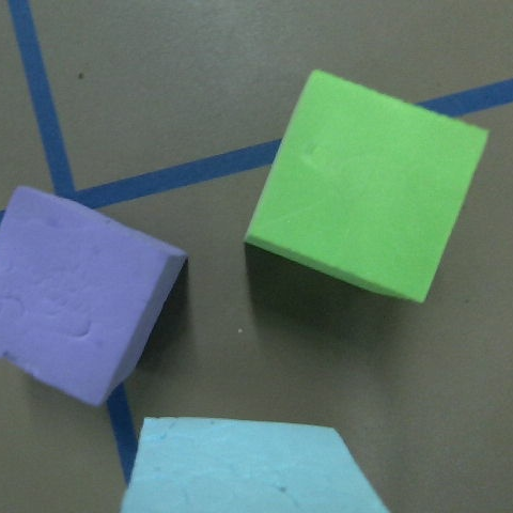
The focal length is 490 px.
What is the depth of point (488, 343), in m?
0.21
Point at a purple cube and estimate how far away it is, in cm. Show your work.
Pixel: (73, 288)
Edge pixels: (31, 374), (104, 216)
Span in pixels = sqrt((104 - 31)^2 + (374 - 216)^2) = 174 px
Actual span: about 6.0 cm
Distance = focal length * actual span / span in pixels = 490 * 6.0 / 174 = 16.9 cm
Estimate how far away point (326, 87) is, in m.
0.16
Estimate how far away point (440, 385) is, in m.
0.21
